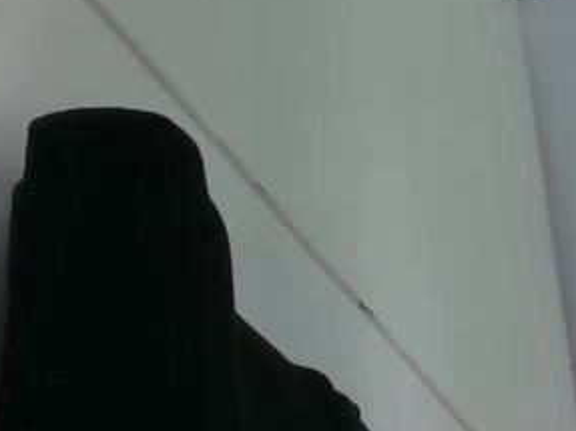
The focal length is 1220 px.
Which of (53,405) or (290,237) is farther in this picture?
(290,237)

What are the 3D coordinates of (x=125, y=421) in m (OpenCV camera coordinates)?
(-0.037, 0.047, 0.279)

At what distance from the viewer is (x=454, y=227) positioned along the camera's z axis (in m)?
0.718

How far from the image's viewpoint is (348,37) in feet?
2.014

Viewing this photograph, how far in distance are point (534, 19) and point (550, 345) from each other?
0.325 meters

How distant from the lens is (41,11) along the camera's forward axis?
34.9 centimetres

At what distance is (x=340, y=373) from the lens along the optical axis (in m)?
0.499

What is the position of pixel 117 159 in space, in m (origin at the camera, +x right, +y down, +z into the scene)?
(-0.042, -0.014, 0.303)

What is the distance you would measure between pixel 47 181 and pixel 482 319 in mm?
466

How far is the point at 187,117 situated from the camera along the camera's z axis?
0.425 metres

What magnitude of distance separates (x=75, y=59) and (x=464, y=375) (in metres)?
0.372

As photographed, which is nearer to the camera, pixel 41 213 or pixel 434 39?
pixel 41 213

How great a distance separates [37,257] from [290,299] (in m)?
0.187

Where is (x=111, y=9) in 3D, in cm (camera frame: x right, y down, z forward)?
(-5.7, -6.6, 38.9)

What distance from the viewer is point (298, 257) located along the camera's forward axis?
48.8 cm

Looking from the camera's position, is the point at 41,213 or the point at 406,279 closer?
the point at 41,213

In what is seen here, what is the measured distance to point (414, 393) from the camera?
1.913ft

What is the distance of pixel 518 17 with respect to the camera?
3.545 ft

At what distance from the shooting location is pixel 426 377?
0.607m

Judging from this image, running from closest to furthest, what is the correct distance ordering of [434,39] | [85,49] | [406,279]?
[85,49] < [406,279] < [434,39]

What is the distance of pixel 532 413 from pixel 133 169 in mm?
539

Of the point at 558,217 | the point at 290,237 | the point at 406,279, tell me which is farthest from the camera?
the point at 558,217

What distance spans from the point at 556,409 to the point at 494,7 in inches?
13.42
